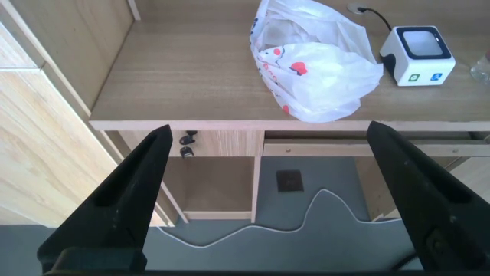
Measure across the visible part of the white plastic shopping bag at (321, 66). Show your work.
Actual span ≈ 23.9 cm
Opposite edges: (251, 31), (370, 91)
Apparent span = √((370 − 251)² + (91 − 31)²) = 133 px
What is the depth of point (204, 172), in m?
1.004
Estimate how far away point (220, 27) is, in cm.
60.6
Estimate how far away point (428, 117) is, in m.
0.460
